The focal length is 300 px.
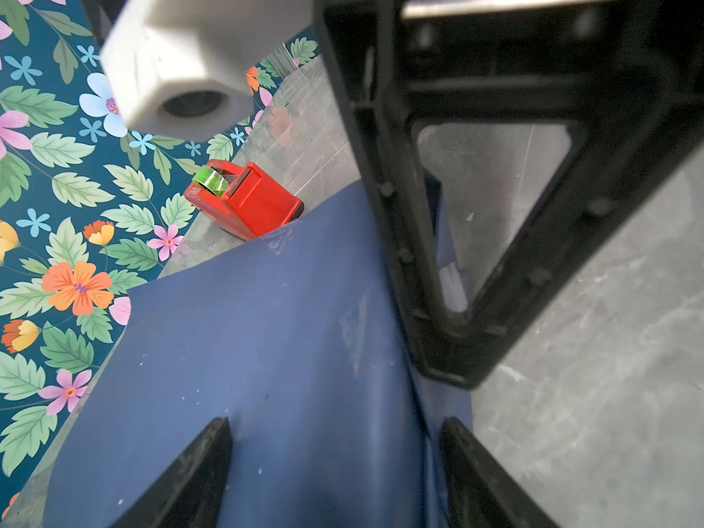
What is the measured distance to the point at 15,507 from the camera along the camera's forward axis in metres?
0.324

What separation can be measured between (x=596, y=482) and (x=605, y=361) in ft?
0.130

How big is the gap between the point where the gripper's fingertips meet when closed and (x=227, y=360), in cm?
5.5

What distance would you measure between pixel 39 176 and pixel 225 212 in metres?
0.328

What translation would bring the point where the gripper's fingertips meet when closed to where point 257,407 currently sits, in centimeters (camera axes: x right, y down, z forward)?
(-2.5, -0.8, 0.0)

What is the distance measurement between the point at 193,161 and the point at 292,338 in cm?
56.5

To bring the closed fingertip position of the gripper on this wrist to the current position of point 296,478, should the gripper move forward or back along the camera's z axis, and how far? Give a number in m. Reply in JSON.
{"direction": "back", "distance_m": 0.020}

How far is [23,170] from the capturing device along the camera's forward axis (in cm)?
37.6

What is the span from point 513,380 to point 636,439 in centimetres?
3.8

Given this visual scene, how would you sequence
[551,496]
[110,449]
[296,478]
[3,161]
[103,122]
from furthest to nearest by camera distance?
1. [103,122]
2. [3,161]
3. [110,449]
4. [551,496]
5. [296,478]

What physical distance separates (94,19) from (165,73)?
24 millimetres

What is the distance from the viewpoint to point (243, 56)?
8.8cm

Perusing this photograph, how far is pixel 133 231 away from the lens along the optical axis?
46.9cm

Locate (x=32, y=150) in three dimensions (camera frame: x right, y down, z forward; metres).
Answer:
(-0.442, -0.147, 0.384)

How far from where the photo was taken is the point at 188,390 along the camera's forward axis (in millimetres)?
124

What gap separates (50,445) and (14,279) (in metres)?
0.220

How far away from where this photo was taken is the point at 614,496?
9.9 cm

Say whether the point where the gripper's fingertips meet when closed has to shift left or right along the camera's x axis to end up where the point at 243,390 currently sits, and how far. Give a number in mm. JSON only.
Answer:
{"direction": "left", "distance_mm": 33}

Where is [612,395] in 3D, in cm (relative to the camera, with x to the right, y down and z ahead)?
(9.5, 4.5, 11.2)

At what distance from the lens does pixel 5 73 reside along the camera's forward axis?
0.367 m

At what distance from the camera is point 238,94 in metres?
0.090

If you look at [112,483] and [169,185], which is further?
[169,185]

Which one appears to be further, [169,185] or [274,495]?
[169,185]

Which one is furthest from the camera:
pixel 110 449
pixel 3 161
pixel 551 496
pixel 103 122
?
pixel 103 122

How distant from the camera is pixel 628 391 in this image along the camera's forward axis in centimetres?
11.0

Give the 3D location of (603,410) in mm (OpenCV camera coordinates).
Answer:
(91, 50, 111)
